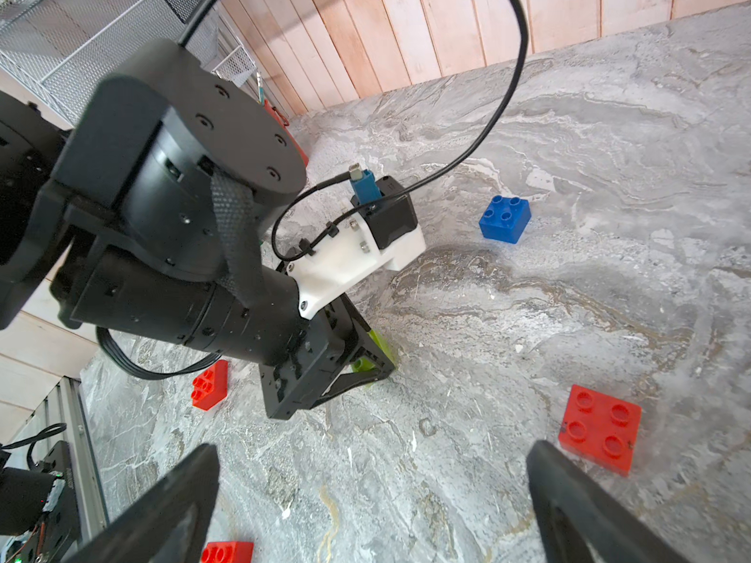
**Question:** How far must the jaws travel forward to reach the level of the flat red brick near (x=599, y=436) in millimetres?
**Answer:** 58

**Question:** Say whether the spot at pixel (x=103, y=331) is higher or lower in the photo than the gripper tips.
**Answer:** Higher

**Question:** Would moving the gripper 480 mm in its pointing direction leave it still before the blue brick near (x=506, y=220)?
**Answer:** No

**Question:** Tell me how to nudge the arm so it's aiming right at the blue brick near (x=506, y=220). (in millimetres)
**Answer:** 110 right; 6 up

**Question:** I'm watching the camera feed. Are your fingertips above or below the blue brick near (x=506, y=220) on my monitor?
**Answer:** Below

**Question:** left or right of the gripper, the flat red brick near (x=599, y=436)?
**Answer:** right

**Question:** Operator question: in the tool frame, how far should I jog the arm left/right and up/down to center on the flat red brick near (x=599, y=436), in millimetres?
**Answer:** 120 right; 60 down

